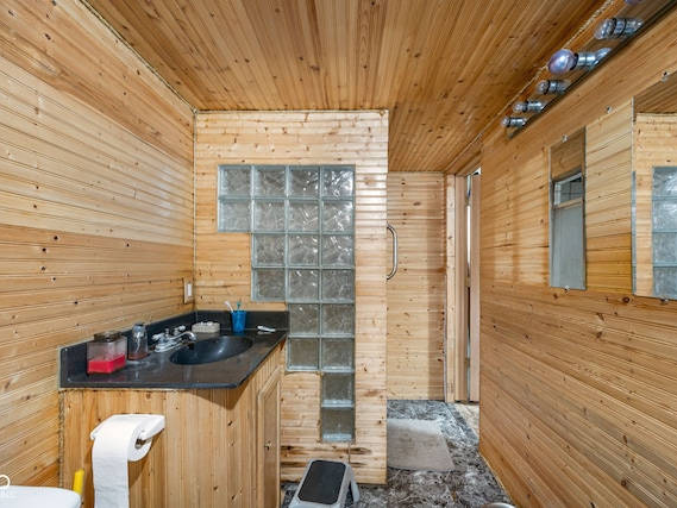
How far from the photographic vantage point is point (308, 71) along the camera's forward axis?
169cm

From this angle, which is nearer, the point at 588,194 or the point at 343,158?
the point at 588,194

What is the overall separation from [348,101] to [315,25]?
0.67 meters

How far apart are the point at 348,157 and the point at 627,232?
1.54m

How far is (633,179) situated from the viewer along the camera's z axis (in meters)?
1.03

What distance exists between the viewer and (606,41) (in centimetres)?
111

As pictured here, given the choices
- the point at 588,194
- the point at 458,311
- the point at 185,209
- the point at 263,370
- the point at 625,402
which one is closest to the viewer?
the point at 625,402

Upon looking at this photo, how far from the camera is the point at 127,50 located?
1517 mm

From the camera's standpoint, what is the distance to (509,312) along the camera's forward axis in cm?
188

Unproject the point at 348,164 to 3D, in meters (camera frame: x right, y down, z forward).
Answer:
(0.07, -0.62, 2.11)

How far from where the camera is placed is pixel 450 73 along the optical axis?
5.47 ft

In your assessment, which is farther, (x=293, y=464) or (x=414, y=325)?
(x=414, y=325)

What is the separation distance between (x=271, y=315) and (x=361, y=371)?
0.73 m

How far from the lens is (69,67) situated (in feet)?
3.97

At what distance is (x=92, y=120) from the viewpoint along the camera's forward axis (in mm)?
1311

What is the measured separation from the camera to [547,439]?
1480 mm

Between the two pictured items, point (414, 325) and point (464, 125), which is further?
point (414, 325)

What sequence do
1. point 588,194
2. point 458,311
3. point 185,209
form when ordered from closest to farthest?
point 588,194 < point 185,209 < point 458,311

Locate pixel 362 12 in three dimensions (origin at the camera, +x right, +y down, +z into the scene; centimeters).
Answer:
(10, -102, 128)

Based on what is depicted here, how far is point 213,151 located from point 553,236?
2.16 m

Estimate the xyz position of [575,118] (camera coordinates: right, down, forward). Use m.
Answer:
(1.06, -0.60, 1.34)

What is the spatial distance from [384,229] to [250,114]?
124 centimetres

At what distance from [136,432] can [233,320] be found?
996 millimetres
